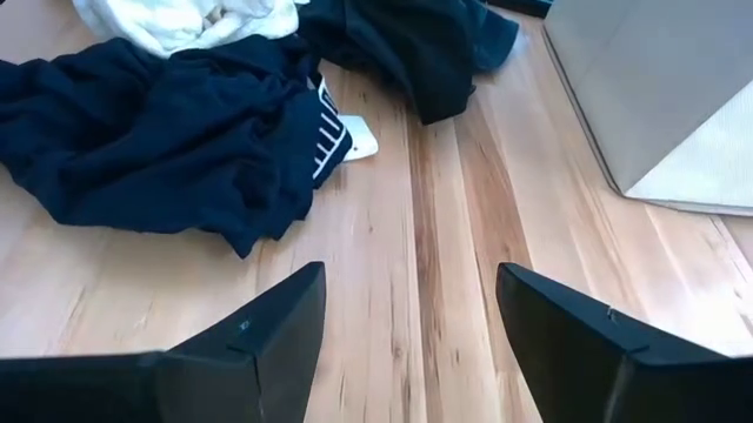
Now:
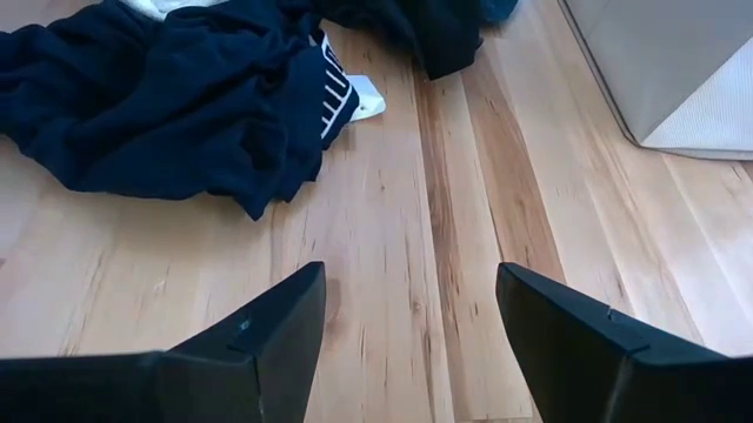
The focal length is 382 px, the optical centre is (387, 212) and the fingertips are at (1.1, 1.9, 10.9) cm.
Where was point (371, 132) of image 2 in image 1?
[363, 172]
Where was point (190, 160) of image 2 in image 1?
[181, 198]
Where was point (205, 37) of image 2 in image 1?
[205, 79]
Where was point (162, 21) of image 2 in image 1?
[166, 61]
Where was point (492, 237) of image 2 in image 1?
[476, 284]
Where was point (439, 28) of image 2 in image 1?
[433, 76]
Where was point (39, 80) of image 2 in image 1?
[39, 113]
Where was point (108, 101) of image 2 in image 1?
[106, 137]
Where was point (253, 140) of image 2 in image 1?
[246, 179]
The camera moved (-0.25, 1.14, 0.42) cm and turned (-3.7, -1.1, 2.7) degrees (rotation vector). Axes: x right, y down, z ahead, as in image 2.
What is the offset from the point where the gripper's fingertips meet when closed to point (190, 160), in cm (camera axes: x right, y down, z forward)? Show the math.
Same point in image 1: (181, 198)
Lens distortion: small
With the camera's turn undone = (181, 198) rotated by (3.7, 1.1, -2.7) degrees = (189, 183)
Disparity in y = 183 − 160 = 23 px
Pixels from centre = 183 − 212 = -29 px
Depth = (focal length × move down − pixels from centre × move ahead) / disparity = (382 × 1.14 − (-29) × 0.42) / 23 = (435.48 − (-12.18)) / 23 = 447.66 / 23 = 19.5 cm
Right of the camera = (x − centre x) × depth / focal length = (190 − 387) × 19.5 / 382 = -10.1 cm
Down from the camera = (y − centre y) × depth / focal length = (160 − 212) × 19.5 / 382 = -2.7 cm
Offset = (right, down, depth) − fingertips = (-10.1, -2.7, 19.5) − (1.1, 1.9, 10.9) = (-11.2, -4.6, 8.6) cm
Is that point where the fingertips would close? no
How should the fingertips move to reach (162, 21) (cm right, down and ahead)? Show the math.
Same point in image 1: (166, 61)
Lens distortion: small
With the camera's turn undone = (166, 61) rotated by (3.7, 1.1, -2.7) degrees = (162, 44)
Disparity in y = 44 − 21 = 23 px
Pixels from centre = 44 − 212 = -168 px
Depth = (focal length × move down − pixels from centre × move ahead) / disparity = (382 × 1.14 − (-168) × 0.42) / 23 = (435.48 − (-70.56)) / 23 = 506.04 / 23 = 22.0 cm
Right of the camera ≈ -13.1 cm
Down from the camera ≈ -11.1 cm
Offset = (right, down, depth) − fingertips = (-13.1, -11.1, 22.0) − (1.1, 1.9, 10.9) = (-14.2, -13.0, 11.1) cm
Is that point where the fingertips would close? no
